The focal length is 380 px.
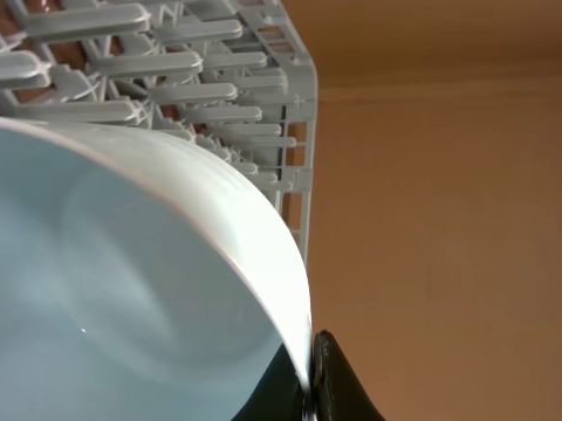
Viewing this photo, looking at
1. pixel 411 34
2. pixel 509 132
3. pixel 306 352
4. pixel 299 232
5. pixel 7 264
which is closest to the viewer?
pixel 306 352

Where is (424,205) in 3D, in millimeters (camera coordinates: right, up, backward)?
(258, 10, -665)

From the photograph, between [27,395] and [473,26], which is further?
[473,26]

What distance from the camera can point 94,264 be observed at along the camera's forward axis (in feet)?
0.465

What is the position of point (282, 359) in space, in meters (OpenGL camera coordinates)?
(0.000, -0.029, -0.075)

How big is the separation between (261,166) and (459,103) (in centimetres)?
40.3

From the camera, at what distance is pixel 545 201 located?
0.606 metres

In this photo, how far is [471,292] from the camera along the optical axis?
0.623m

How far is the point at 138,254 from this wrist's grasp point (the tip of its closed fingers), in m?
0.075

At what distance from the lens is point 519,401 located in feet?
1.903

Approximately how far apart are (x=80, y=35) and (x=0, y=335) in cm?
17.2

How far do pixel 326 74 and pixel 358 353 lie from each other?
1.665 feet

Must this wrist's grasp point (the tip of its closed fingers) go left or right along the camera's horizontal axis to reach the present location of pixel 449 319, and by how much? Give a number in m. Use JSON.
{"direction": "right", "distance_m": 0.280}

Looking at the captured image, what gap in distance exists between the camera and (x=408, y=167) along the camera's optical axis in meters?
0.682

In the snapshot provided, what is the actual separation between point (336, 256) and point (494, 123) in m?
0.370

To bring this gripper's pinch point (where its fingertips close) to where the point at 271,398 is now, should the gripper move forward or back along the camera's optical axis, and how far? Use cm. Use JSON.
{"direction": "back", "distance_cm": 3.4}

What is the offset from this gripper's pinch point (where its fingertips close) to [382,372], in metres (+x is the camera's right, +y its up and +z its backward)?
(0.171, -0.248, -0.555)

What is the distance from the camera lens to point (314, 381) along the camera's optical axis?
0.077 meters

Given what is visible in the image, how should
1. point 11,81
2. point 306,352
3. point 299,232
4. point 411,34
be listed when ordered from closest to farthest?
point 306,352 → point 11,81 → point 299,232 → point 411,34

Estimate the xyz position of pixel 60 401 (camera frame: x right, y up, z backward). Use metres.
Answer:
(-0.077, -0.067, -0.138)

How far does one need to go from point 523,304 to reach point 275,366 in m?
0.671

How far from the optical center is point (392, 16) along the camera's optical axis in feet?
1.711

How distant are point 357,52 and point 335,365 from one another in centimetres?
62.5

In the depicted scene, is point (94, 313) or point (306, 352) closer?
point (306, 352)

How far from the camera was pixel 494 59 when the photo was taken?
613mm

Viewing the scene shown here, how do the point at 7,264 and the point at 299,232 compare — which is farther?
the point at 299,232

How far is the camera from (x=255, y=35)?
1.360ft
